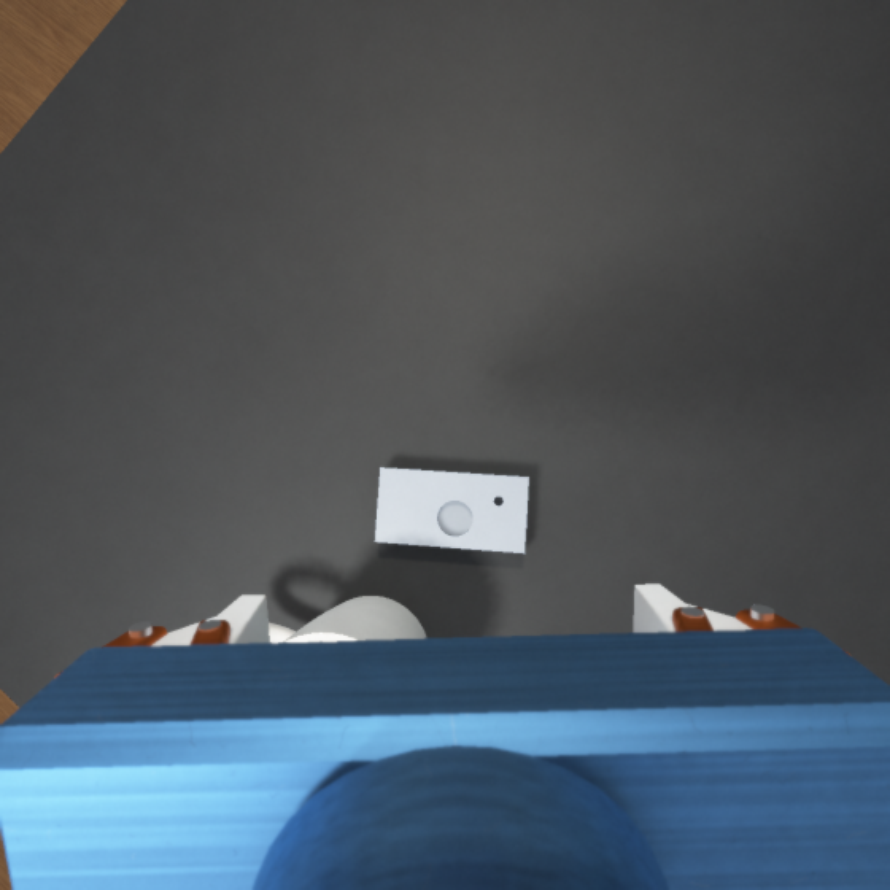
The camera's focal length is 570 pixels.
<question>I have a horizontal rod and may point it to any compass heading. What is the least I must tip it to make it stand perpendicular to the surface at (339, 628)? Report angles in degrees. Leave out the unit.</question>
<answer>1</answer>
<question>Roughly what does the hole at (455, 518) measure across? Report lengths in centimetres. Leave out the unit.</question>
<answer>2.0</answer>
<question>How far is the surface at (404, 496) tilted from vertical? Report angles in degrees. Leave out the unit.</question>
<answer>90</answer>
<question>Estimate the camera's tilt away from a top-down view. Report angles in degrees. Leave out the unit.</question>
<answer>6</answer>
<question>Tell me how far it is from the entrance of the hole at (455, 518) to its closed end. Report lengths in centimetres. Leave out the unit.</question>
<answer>0.5</answer>
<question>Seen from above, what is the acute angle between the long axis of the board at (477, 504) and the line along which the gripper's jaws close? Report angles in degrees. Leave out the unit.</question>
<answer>5</answer>
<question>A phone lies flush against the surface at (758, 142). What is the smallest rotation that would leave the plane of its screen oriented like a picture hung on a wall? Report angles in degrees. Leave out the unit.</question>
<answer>90</answer>
